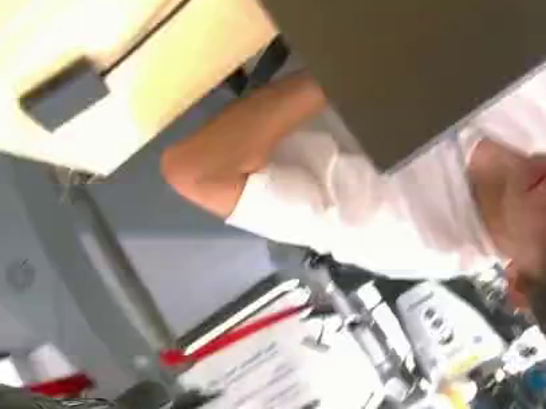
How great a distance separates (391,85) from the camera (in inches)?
12.38

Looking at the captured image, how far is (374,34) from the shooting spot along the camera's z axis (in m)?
0.330

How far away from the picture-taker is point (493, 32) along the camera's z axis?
0.294 metres

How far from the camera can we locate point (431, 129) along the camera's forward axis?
293 mm

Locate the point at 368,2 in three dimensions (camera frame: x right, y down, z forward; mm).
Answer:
(54, -116, 341)

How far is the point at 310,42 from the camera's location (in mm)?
356

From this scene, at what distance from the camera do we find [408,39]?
1.043 feet

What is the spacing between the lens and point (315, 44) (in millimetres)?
352

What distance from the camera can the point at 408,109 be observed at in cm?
30.3

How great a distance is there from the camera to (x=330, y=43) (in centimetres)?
34.6
